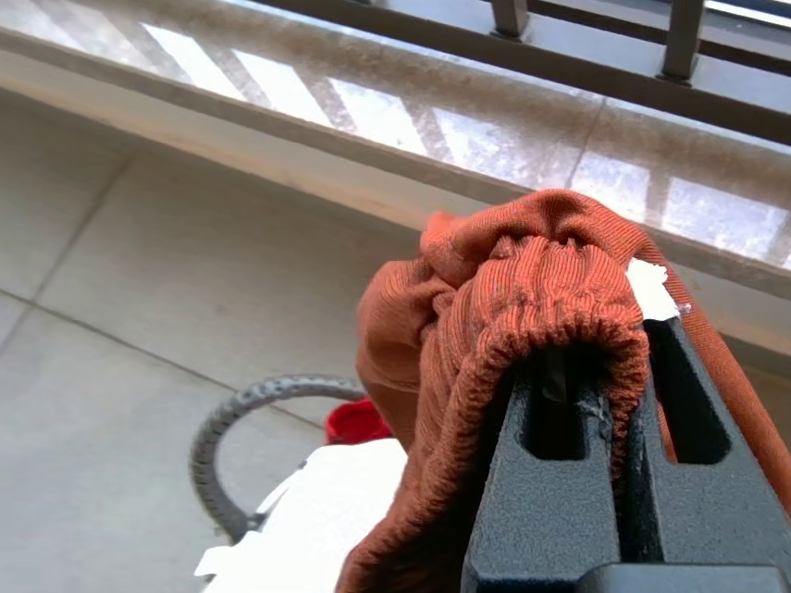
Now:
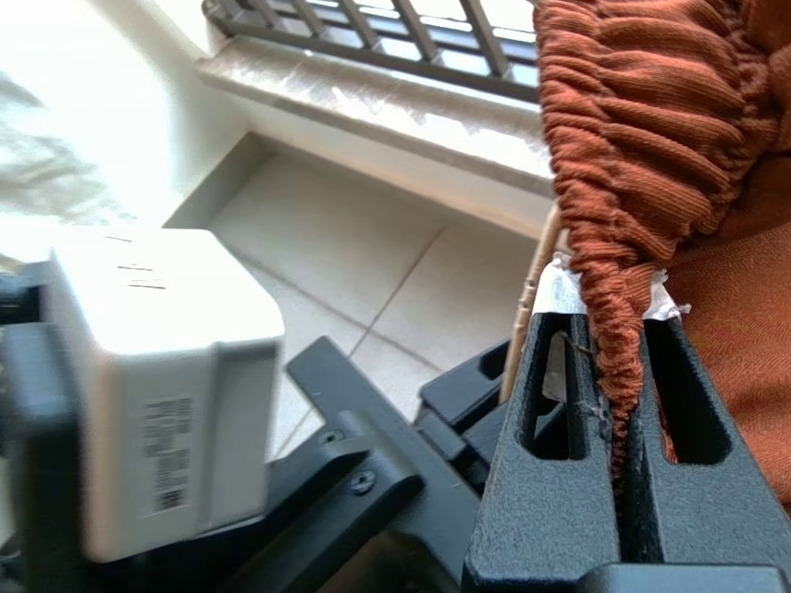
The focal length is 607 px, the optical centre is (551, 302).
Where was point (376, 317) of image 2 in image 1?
[41, 286]
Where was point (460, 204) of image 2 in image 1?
[133, 130]
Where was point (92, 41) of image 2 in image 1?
out of view
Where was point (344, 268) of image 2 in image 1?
out of view
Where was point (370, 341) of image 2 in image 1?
[36, 319]
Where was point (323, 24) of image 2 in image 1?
out of view
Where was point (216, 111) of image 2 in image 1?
out of view
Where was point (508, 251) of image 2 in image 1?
[215, 187]
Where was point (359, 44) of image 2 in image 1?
out of view
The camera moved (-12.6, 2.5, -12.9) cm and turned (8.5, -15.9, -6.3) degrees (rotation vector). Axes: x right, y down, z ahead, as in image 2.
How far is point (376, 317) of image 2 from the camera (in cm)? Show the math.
Match in image 1: (41, 286)
Lens distortion: too large to triangulate
Depth: about 108.2 cm
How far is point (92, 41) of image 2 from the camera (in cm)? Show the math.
Match in image 1: out of view, so can't triangulate
Depth: about 102.5 cm
